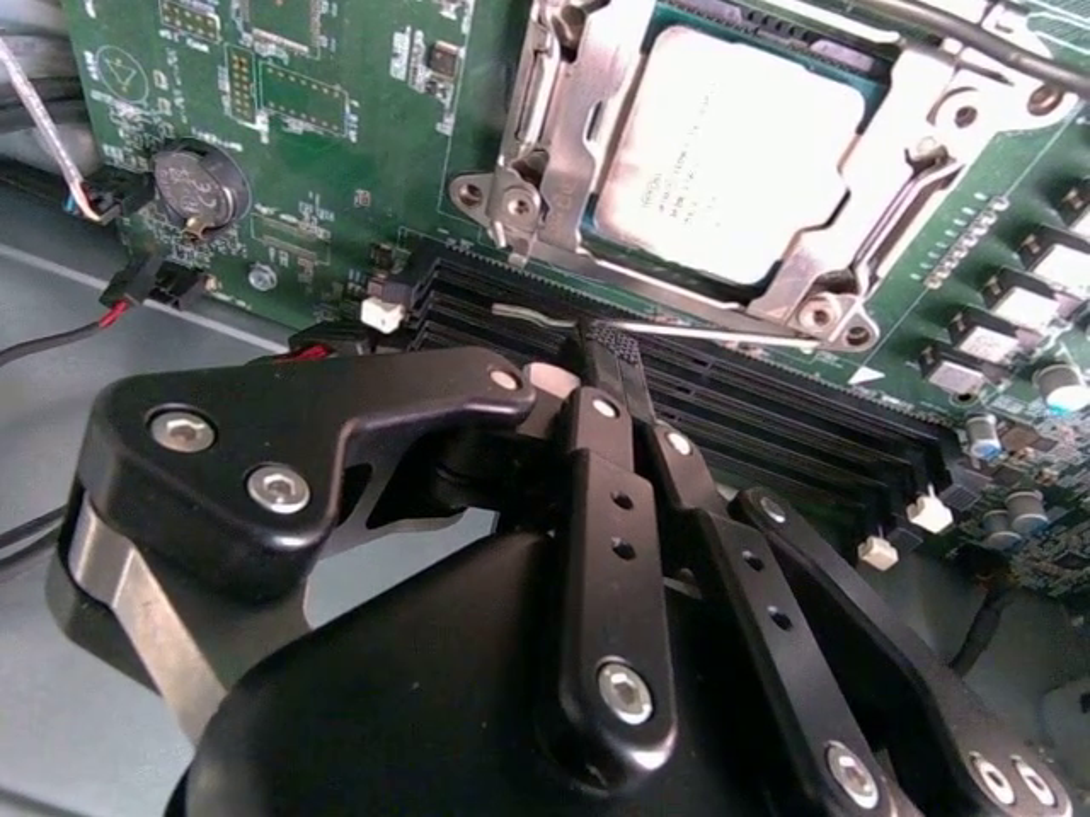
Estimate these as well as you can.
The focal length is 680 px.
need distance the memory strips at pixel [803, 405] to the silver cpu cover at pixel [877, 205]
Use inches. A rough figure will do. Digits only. 2
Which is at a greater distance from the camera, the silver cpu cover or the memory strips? memory strips
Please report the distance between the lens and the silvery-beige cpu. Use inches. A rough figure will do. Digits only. 5
